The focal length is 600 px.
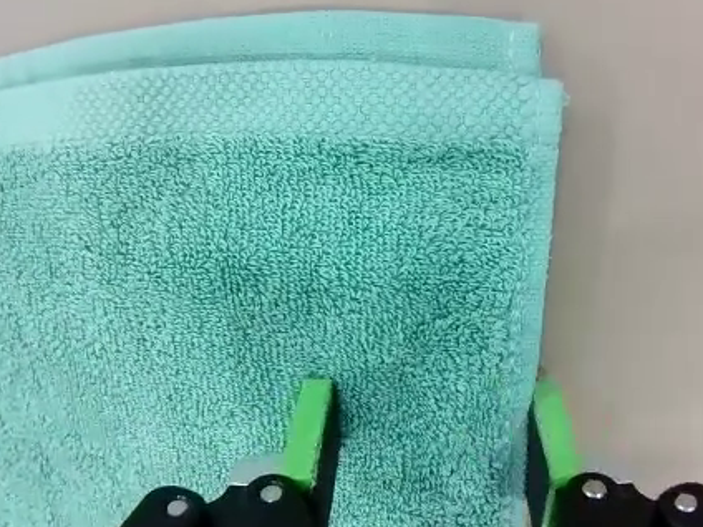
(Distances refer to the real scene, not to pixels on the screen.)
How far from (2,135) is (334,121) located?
91 mm

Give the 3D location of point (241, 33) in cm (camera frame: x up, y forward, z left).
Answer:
(5.3, 13.2, 2.7)

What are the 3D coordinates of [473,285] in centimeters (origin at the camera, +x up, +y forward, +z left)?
(-0.5, 12.8, -2.6)

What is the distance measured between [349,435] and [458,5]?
104 mm

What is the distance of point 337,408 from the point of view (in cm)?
13.7

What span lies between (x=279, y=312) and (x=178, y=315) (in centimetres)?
2.6

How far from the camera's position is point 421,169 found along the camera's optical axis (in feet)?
0.41

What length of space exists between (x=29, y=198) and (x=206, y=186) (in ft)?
0.17

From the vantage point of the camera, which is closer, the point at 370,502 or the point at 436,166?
the point at 436,166

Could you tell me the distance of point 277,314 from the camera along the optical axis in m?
0.14

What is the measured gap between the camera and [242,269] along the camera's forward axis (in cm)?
13.6

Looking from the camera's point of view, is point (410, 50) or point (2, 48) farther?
point (2, 48)

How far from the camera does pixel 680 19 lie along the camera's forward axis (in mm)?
119

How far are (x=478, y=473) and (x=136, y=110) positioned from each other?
0.386 feet

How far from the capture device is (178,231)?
136 mm

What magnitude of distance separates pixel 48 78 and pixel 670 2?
0.16 m

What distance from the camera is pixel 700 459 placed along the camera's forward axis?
149 mm

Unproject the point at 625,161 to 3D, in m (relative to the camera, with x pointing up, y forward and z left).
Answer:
(0.024, 0.131, -0.065)

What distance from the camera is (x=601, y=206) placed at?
13.5 cm

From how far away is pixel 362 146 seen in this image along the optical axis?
0.409ft

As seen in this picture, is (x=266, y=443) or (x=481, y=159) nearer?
(x=481, y=159)
